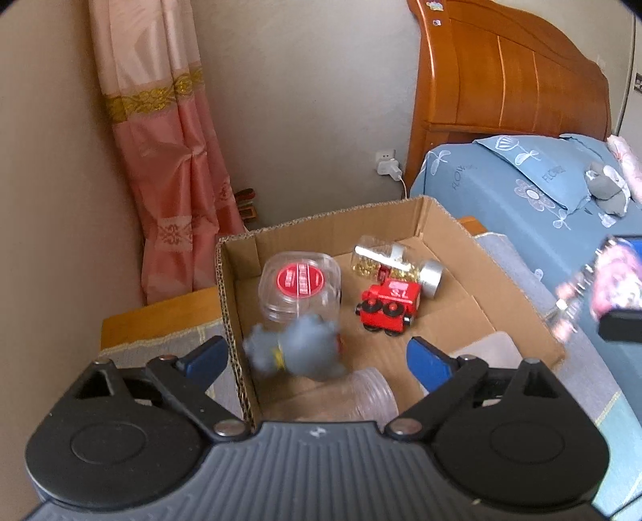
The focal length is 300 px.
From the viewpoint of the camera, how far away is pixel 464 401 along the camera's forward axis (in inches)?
2.69

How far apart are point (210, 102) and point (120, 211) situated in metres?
0.448

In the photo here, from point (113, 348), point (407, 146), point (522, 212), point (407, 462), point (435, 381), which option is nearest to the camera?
point (407, 462)

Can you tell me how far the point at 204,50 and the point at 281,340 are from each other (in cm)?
86.2

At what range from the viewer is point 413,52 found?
2.688 ft

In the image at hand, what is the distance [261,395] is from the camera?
0.228 meters

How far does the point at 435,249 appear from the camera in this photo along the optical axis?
34.8 cm

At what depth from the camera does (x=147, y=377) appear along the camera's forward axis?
77 millimetres

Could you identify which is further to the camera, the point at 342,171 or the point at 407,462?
the point at 342,171

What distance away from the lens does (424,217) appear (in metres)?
0.350

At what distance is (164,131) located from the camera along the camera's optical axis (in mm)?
505

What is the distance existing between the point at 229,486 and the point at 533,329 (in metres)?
0.273

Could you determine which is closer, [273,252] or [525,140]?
[273,252]

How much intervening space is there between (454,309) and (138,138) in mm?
632

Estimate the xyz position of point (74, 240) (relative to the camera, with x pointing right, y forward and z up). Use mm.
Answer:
(-370, 341, 45)

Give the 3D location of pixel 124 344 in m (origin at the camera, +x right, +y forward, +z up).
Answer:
(-0.212, 0.272, -0.083)

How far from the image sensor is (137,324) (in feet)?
0.967

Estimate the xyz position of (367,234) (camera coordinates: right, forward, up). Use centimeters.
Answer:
(5.8, 34.4, 4.1)

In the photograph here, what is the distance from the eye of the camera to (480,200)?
0.733 metres

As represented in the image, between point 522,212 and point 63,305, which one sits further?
point 522,212

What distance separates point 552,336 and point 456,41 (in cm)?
98.7

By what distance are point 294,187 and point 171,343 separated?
0.891 m

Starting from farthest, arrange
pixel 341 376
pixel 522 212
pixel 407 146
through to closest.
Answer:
pixel 407 146 > pixel 522 212 > pixel 341 376
